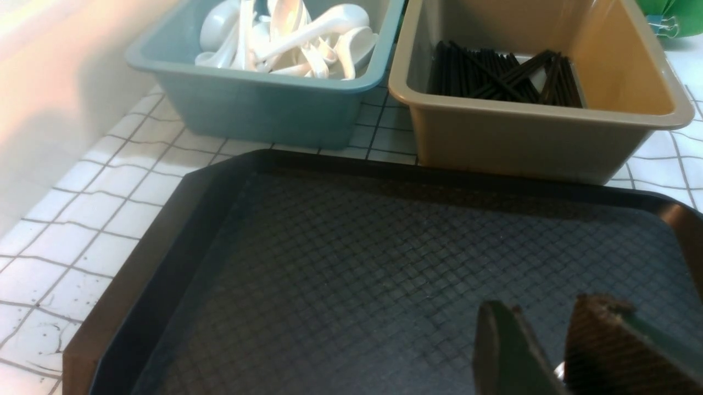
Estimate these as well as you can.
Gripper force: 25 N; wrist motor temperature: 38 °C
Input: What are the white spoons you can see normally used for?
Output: Scooping or stirring food
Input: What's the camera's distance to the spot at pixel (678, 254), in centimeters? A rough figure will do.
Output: Seen from the camera, the spot at pixel (678, 254) lies at a depth of 39 centimeters.
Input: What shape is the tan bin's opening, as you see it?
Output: A rectangle with rounded corners
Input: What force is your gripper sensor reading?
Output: My gripper force sensor is reading 25 N.
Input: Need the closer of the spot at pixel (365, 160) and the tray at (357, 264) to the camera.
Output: For the spot at pixel (365, 160) versus the tray at (357, 264), closer to the camera is the tray at (357, 264).
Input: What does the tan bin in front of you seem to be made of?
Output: The tan bin seems to be made of plastic.
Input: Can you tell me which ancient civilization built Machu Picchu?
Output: Machu Picchu was built by the Inca in the 15th century.
